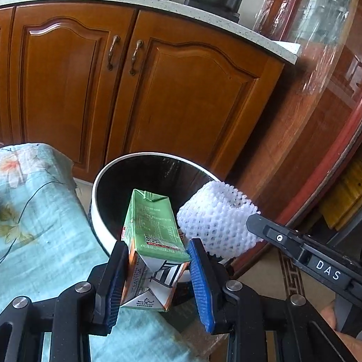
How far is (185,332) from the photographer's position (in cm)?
38.9

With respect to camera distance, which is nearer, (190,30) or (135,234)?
(135,234)

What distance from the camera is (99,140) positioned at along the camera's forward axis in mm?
735

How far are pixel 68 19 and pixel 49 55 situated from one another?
0.457ft

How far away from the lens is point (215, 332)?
6.2cm

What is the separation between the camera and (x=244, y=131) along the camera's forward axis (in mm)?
690

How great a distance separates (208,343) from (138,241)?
45.6 centimetres

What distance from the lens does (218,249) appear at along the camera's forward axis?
193 millimetres

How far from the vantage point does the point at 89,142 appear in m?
0.739

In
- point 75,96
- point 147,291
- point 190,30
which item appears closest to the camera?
point 147,291

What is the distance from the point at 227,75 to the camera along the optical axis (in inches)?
22.84

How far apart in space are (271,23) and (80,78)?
3.000 ft

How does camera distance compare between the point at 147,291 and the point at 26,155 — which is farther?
the point at 26,155

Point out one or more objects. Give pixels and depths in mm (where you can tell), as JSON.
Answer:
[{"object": "white-rimmed trash bin", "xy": [99, 189], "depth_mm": 253}, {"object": "green milk carton", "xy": [155, 231], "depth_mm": 116}, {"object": "wooden glass-fronted cabinet", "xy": [348, 73]}]

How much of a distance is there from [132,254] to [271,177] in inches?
24.83

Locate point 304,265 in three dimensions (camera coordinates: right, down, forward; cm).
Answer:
(8.4, 5.4, 12.0)

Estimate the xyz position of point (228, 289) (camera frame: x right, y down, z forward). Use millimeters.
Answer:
(19, 40, 74)

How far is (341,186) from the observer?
797 millimetres
